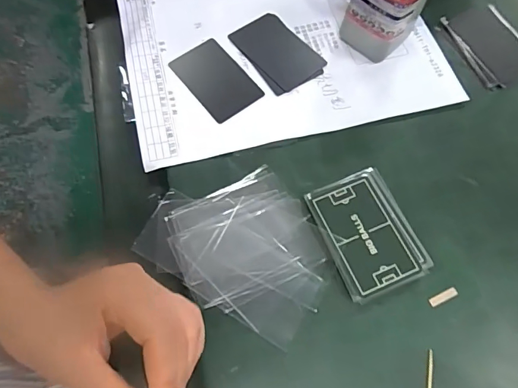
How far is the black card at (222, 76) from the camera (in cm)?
40.2
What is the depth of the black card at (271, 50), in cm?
41.9
